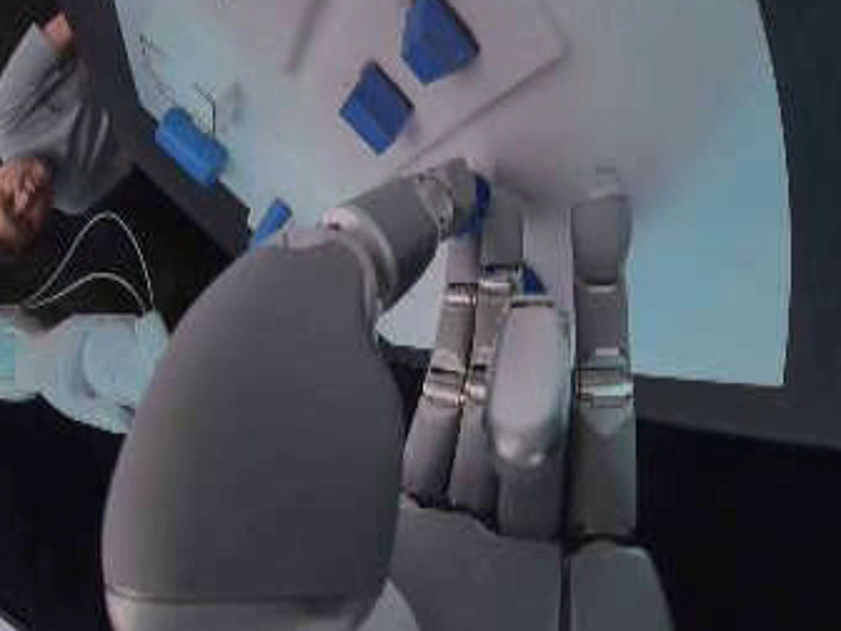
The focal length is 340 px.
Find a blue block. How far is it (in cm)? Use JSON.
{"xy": [436, 43], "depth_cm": 8.1}
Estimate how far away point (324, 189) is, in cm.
21.3
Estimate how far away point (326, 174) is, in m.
0.20
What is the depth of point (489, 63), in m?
0.09
